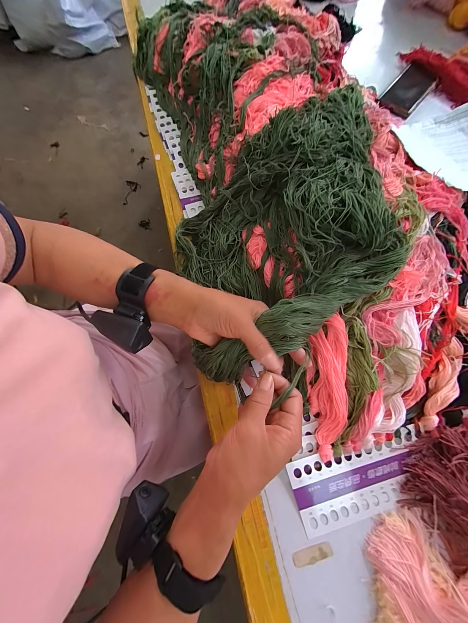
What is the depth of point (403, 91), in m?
0.47
